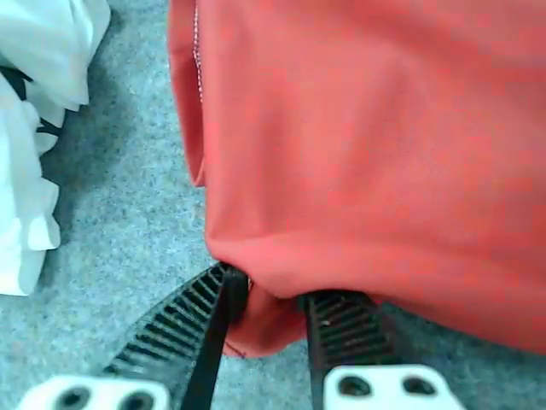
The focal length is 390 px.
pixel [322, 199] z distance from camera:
11.6 cm
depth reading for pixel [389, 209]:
11.1 cm
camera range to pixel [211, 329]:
9.7 cm
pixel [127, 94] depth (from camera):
17.7 cm
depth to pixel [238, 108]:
12.4 cm
